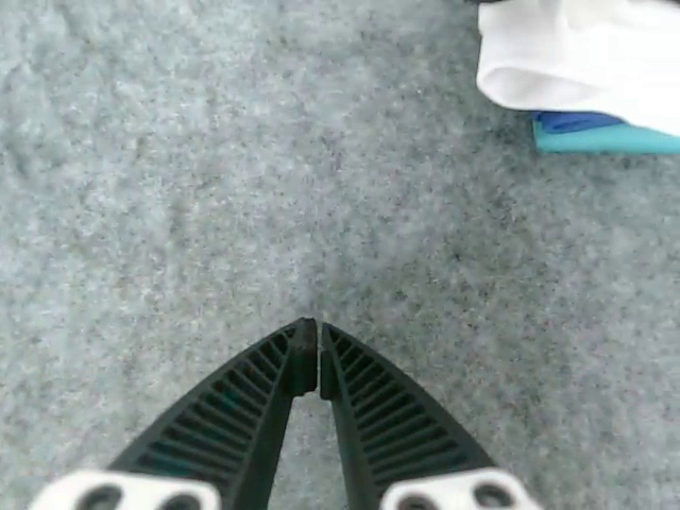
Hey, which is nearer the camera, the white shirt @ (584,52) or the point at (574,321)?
white shirt @ (584,52)

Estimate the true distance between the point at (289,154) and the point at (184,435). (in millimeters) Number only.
85

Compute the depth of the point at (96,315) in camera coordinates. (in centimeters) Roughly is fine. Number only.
14

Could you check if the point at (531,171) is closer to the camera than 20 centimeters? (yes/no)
yes

